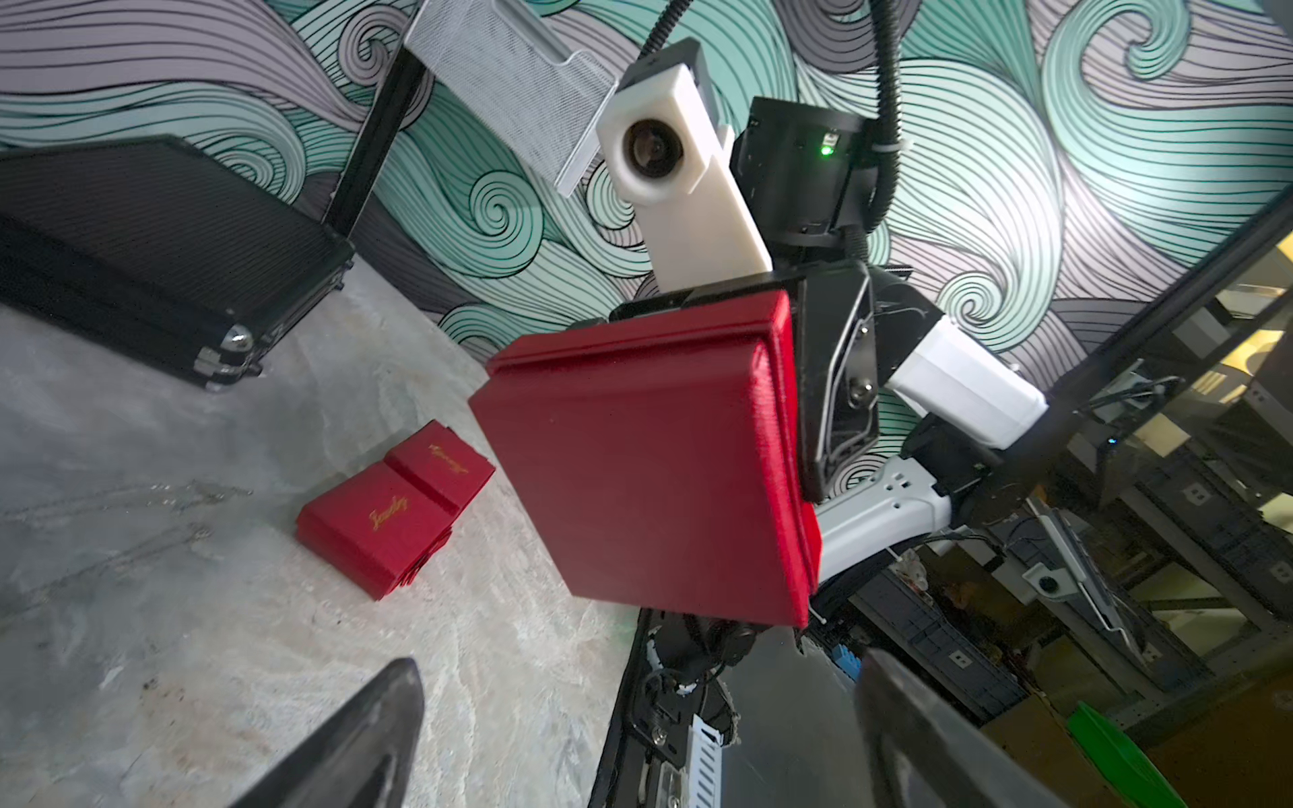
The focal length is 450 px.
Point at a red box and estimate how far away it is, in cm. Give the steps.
Pixel: (370, 526)
Edges: (329, 491), (424, 563)
Size in pixels = √((424 - 329)² + (563 - 491)²) = 119 px
Physical size ≈ 9.0 cm
Distance from the camera = focal length · physical size / size in pixels = 450 · 9.0 / 119 = 34.0 cm
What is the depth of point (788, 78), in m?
0.602
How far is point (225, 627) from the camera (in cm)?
28.2
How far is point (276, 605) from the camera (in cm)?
30.9
